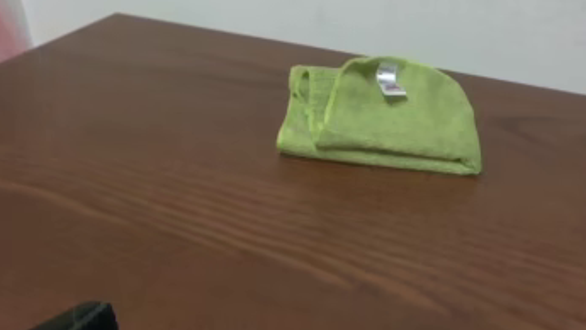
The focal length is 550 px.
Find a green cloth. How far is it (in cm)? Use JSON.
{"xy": [352, 126], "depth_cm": 45.5}
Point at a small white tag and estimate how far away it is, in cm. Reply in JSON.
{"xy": [386, 70], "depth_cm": 50.0}
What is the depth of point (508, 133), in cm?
51.8
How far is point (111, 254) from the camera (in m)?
0.352
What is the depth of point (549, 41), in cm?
62.0
